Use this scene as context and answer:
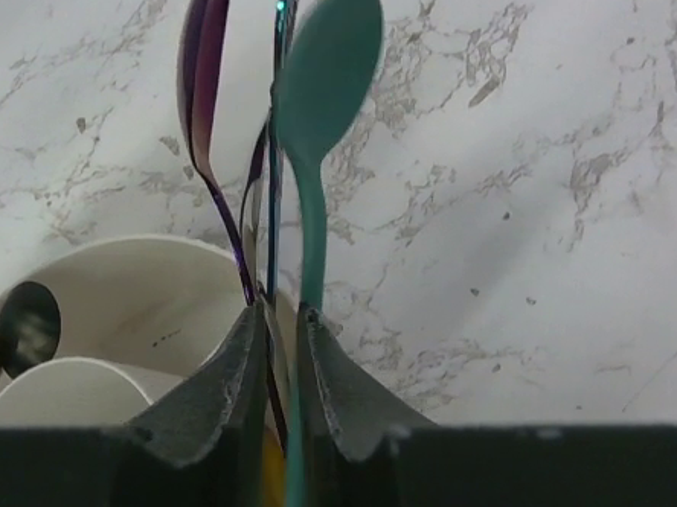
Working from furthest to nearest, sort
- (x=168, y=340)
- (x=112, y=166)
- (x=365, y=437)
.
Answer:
(x=112, y=166)
(x=168, y=340)
(x=365, y=437)

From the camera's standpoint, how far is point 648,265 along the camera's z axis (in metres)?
0.255

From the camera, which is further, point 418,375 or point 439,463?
point 418,375

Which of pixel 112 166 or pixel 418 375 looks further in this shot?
pixel 112 166

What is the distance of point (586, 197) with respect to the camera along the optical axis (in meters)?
0.268

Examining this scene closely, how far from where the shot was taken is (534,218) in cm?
26.9

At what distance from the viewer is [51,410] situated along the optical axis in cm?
15.9

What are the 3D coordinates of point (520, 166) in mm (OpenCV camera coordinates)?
(82, -40, 277)

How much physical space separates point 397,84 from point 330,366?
224 millimetres

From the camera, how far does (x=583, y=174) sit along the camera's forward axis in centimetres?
27.1

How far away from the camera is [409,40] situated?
30.7 centimetres

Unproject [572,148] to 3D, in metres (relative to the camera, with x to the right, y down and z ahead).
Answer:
(0.105, -0.047, 0.275)

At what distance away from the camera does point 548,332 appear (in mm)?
254

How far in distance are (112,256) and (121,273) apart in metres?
0.012

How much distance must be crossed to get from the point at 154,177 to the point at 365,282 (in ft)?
0.420

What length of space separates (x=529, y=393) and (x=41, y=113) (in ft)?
0.997

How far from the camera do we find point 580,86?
283mm

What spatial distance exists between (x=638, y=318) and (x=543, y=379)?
1.77 inches

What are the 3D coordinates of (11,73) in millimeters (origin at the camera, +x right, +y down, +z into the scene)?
(-205, -113, 354)

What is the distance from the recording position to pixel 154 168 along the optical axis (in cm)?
31.3

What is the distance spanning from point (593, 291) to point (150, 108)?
242mm

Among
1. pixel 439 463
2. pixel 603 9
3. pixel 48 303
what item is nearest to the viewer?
pixel 439 463

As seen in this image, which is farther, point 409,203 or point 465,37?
point 465,37
